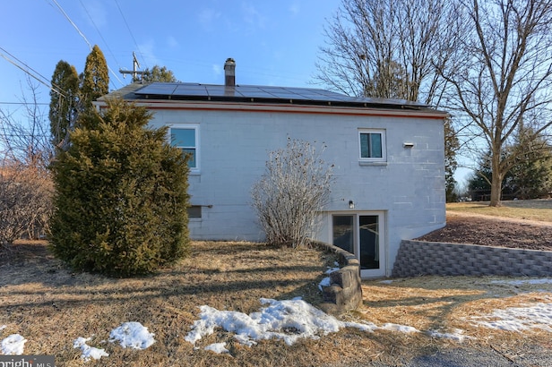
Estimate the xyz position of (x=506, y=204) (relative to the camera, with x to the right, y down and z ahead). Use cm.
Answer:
(1078, 99, 1475)

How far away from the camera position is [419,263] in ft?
26.7

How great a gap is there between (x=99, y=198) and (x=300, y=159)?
169 inches

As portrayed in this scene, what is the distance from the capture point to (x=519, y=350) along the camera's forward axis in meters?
3.05

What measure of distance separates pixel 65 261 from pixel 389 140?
25.9 ft

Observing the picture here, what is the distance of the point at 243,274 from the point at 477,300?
3.43m

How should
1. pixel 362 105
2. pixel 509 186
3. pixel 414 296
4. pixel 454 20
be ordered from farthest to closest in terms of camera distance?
pixel 509 186 > pixel 454 20 > pixel 362 105 > pixel 414 296

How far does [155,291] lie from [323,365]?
2.12m

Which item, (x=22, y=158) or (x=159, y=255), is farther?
(x=22, y=158)

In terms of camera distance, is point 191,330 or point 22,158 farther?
point 22,158

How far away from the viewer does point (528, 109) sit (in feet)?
41.7

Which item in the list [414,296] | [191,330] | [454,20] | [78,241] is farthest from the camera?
[454,20]

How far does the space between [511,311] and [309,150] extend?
17.1 ft

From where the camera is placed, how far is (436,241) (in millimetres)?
8183

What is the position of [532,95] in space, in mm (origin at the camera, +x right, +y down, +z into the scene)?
(10327, -3547, 12698)

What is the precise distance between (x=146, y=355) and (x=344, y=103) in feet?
25.7

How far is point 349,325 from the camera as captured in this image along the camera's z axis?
3.50 m

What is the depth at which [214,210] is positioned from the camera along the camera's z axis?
26.5ft

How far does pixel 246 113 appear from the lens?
8.31 m

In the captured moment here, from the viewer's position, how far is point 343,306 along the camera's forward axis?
386 centimetres

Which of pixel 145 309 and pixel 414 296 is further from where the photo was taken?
pixel 414 296

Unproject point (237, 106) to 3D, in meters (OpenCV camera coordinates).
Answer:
(-0.99, -1.97, 8.13)

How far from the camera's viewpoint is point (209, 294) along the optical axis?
12.5ft
